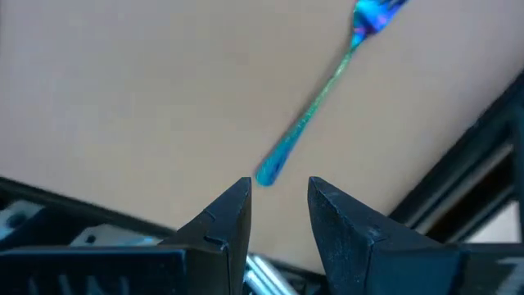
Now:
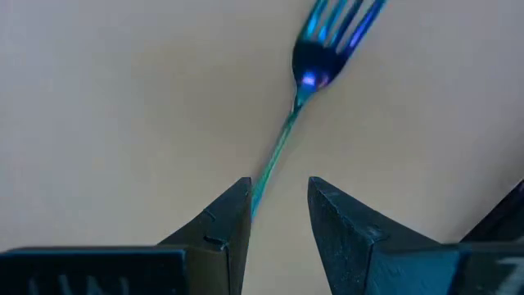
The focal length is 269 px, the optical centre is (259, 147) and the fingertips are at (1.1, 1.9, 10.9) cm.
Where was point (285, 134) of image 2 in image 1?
[334, 76]
